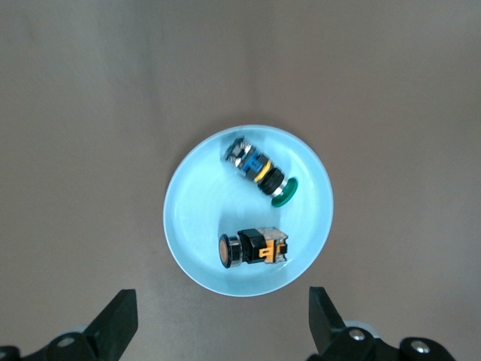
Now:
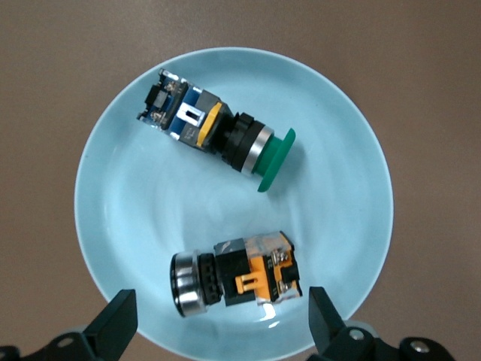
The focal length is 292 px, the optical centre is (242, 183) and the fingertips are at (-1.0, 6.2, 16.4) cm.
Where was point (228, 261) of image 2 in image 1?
[256, 241]
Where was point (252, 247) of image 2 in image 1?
[267, 234]
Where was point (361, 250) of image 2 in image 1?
[310, 241]
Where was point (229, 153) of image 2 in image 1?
[266, 187]
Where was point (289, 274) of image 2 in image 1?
[283, 250]
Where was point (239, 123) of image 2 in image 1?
[274, 173]
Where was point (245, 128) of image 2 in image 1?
[277, 177]
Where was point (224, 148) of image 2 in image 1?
[264, 184]
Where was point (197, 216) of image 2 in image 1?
[229, 213]
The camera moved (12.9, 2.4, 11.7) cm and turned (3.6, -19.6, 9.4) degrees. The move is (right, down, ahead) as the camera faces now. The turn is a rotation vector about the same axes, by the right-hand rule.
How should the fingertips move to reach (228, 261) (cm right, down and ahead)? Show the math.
In image 1: (256, 241)
Lens distortion: small
Without the rotation = (256, 241) rotated by (-3.6, 19.6, -9.4) degrees = (375, 254)
Parallax in x = 375 - 228 = 147 px
Pixels from centre = 375 - 242 = 133 px
Depth = (focal length * move right - pixels from centre * move ahead) / parallax = (292 * 12.9 - 133 * 11.7) / 147 = (3766.8 - 1556.1) / 147 = 2210.7 / 147 = 15.0 cm
Right of the camera = (x - centre x) * depth / focal length = (228 - 242) * 15.0 / 292 = -0.7 cm
Down from the camera = (y - centre y) * depth / focal length = (261 - 183) * 15.0 / 292 = 4.0 cm
From the fingertips = (right, down, depth) - fingertips = (-0.7, 4.0, 15.0) - (-1.0, 6.2, 16.4) = (0.3, -2.2, -1.4) cm
Between the fingers? no
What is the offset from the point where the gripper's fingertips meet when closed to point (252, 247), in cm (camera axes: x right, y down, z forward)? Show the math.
In image 1: (267, 234)
Lens distortion: small
Without the rotation = (267, 234) rotated by (-3.6, 19.6, -9.4) degrees = (387, 245)
Parallax in x = 387 - 252 = 135 px
Pixels from centre = 387 - 242 = 145 px
Depth = (focal length * move right - pixels from centre * move ahead) / parallax = (292 * 12.9 - 145 * 11.7) / 135 = (3766.8 - 1696.5) / 135 = 2070.3 / 135 = 15.3 cm
Right of the camera = (x - centre x) * depth / focal length = (252 - 242) * 15.3 / 292 = 0.5 cm
Down from the camera = (y - centre y) * depth / focal length = (247 - 183) * 15.3 / 292 = 3.4 cm
From the fingertips = (right, down, depth) - fingertips = (0.5, 3.4, 15.3) - (-1.0, 6.2, 16.4) = (1.5, -2.8, -1.1) cm
Between the fingers? no
